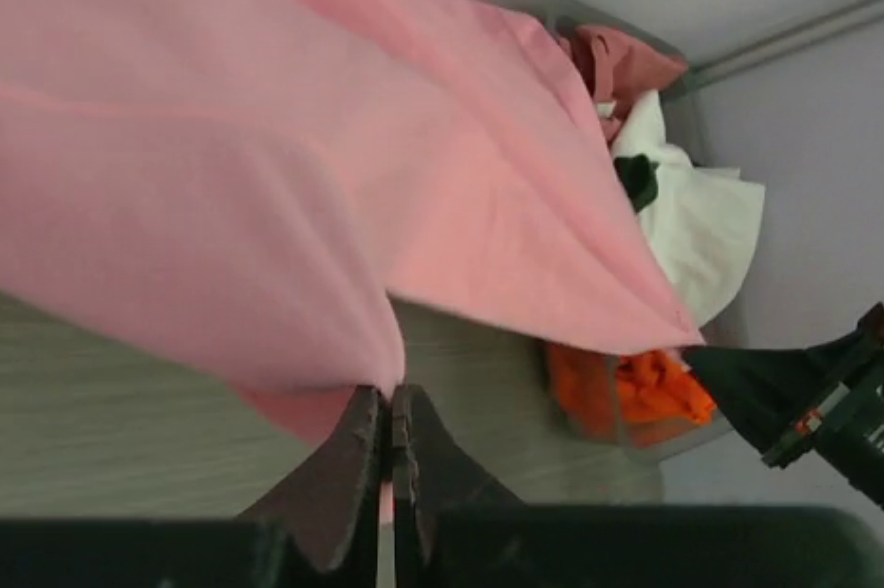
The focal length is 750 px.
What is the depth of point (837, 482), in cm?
76.1
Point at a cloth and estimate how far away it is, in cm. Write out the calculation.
Location: (700, 222)
Edge pixels: (633, 105), (744, 277)
Size in the image = sqrt((744 - 633)^2 + (277 - 105)^2) = 205 px
Real size ≈ 21.9 cm
Distance from the camera = focal length * real size / size in the image = 750 * 21.9 / 205 = 80.1 cm
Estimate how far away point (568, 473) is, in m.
0.698
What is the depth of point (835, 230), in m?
0.772
